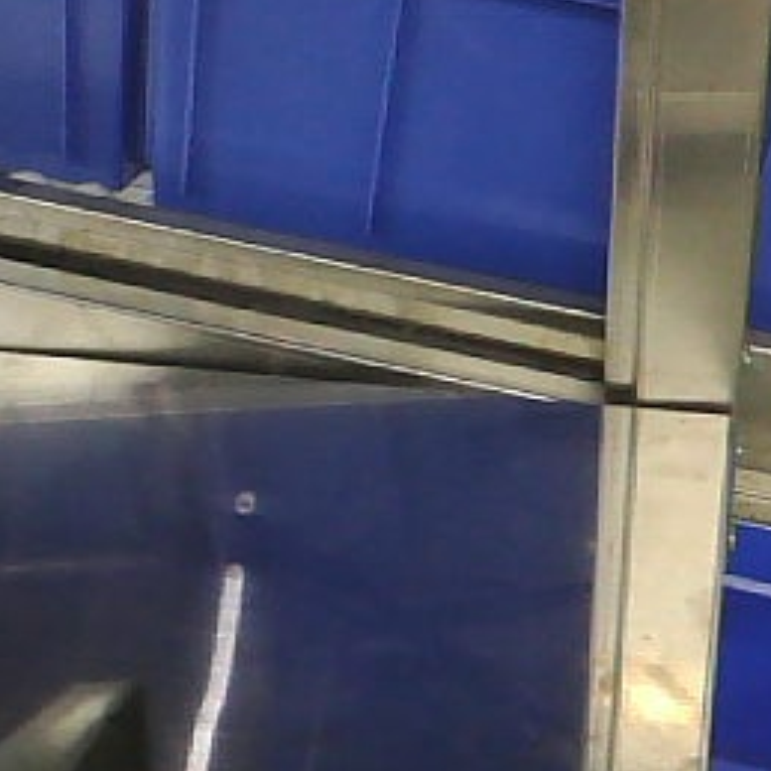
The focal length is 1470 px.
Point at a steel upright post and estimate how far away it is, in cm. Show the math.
Pixel: (692, 81)
Edges: (598, 460), (732, 470)
Apparent size = sqrt((732 - 598)^2 + (470 - 460)^2) = 134 px
Actual size: about 5.9 cm
Depth = focal length * actual size / apparent size = 1470 * 5.9 / 134 = 64.7 cm
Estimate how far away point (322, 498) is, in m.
0.62
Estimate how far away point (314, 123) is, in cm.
76.9
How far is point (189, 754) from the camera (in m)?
0.47
